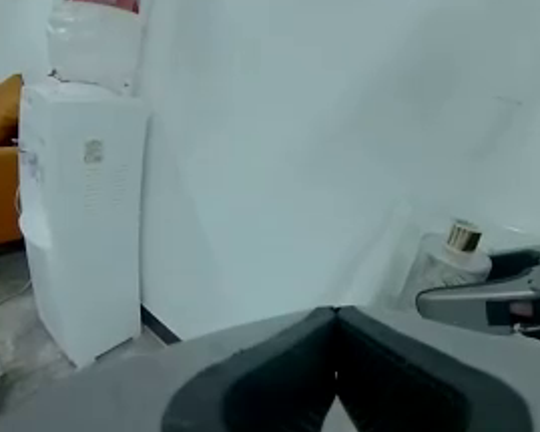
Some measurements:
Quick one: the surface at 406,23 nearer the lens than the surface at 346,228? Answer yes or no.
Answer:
Yes.
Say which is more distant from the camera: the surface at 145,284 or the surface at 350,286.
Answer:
The surface at 145,284.
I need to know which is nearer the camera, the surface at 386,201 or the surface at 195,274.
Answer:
The surface at 386,201.
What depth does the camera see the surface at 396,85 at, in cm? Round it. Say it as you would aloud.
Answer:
Forty-six centimetres.
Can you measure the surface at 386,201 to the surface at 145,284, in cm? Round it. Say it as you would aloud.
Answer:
Ninety centimetres.
